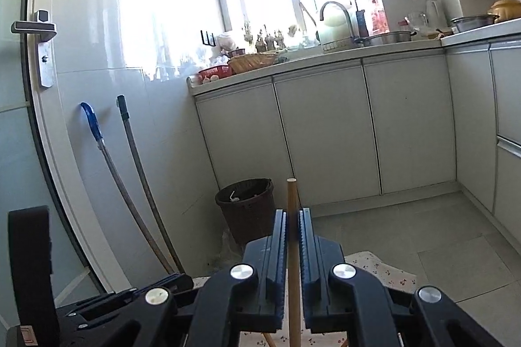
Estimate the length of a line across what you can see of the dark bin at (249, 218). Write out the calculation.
Real size ~ 22.4 cm
Opposite edges: (225, 221), (273, 199)
Size in the image = sqrt((273 - 225)**2 + (221 - 199)**2) = 53 px
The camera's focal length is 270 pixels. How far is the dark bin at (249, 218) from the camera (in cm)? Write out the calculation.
Depth = focal length * real size / size in the image = 270 * 22.4 / 53 = 114.1 cm
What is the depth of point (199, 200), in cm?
116.6
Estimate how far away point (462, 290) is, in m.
0.668
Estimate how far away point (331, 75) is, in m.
1.160
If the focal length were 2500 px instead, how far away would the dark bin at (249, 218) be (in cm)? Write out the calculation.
Depth = focal length * real size / size in the image = 2500 * 22.4 / 53 = 1056.6 cm
